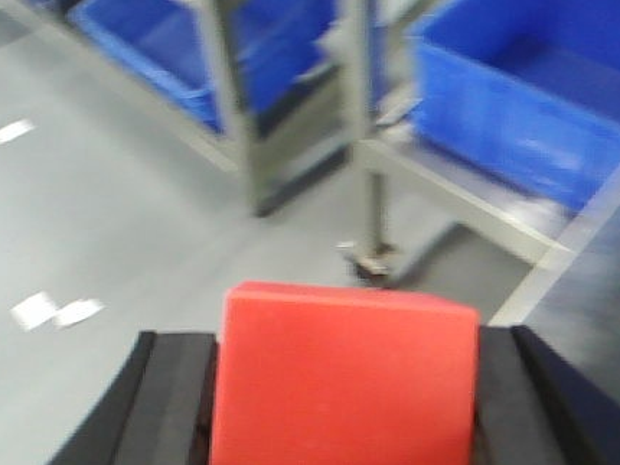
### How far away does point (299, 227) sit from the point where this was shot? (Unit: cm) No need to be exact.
Around 143cm.

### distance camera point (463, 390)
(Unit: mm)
Depth: 99mm.

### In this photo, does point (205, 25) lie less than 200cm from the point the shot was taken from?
Yes.

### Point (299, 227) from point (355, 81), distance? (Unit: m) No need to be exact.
About 0.52m, straight-line.

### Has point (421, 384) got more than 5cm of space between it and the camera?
Yes.

